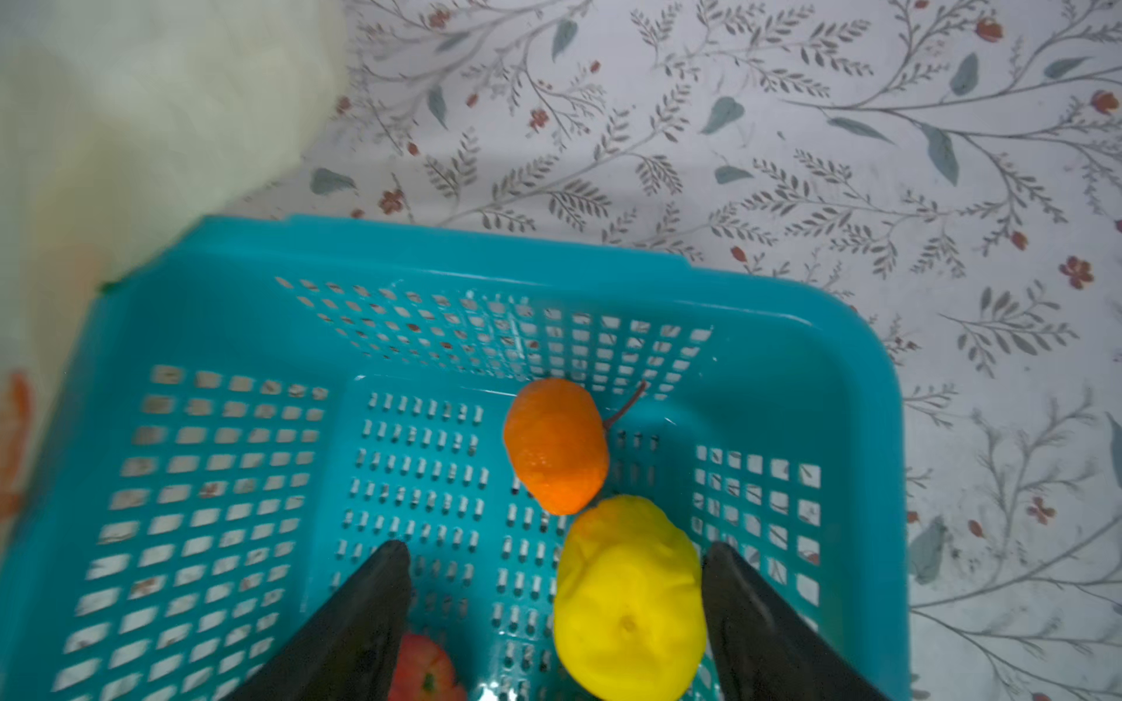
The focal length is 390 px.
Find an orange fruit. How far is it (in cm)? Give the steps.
Location: (555, 439)
Endpoints: (512, 463), (603, 428)
Apparent span = √((603 − 512)² + (463 − 428)²) = 97 px
Actual span ≈ 4.2 cm
Distance = focal length × actual span ÷ apparent span = 390 × 4.2 ÷ 97 = 16.9 cm
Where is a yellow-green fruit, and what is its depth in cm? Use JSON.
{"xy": [629, 617], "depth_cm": 14.3}
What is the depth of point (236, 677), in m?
0.18
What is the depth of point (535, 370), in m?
0.19
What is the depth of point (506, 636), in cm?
20.1
